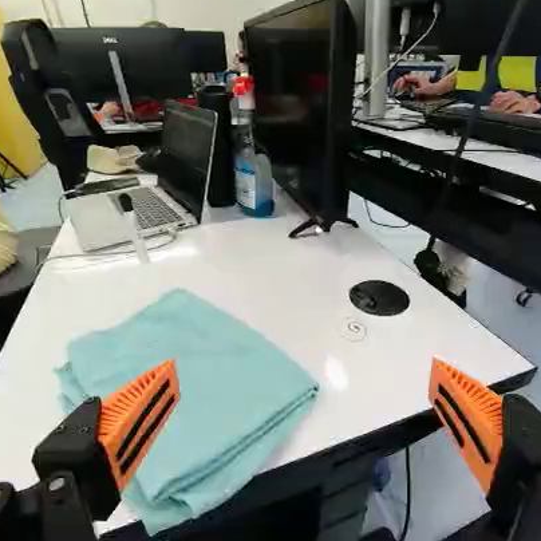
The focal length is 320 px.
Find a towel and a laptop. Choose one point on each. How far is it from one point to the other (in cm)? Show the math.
Towel: at (247, 395), depth: about 32.9 cm
Laptop: at (169, 205), depth: about 75.4 cm
Difference across the image: about 40.4 cm
Depth difference = 75.4 - 32.9 = 42.5 cm
Distance = sqrt(difference across the image^2 + depth difference^2) = sqrt(40.4^2 + 42.5^2) = 58.6 cm
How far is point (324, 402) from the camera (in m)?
0.340
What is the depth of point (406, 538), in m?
0.873
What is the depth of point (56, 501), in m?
0.098
